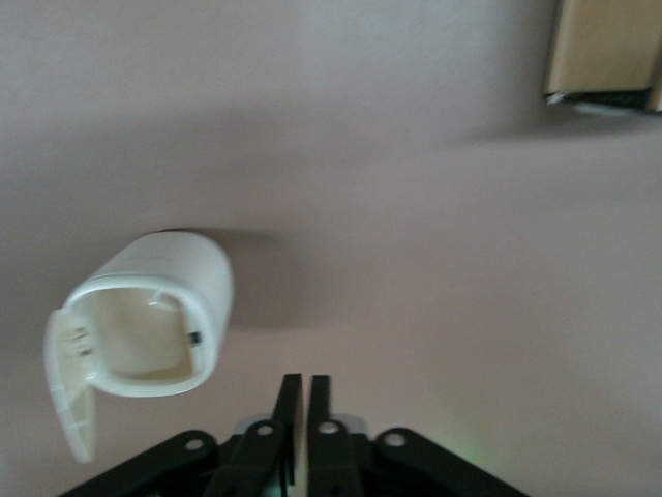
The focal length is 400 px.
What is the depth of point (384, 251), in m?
0.49
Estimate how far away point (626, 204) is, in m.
0.48
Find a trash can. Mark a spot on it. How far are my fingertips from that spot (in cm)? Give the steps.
Where the fingertips would meet: pixel (310, 386), depth ≈ 15.5 cm
Trash can: pixel (122, 344), depth ≈ 41.1 cm
Ahead = object depth - fingertip depth = 41.1 - 15.5 = 25.6 cm
Right of the fingertips ≈ -21.1 cm
Down from the fingertips ≈ 4.5 cm
Total distance = √(ahead² + right² + down²) = √(25.6² + (-21.1)² + 4.5²) = 33.5 cm
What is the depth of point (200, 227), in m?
0.47
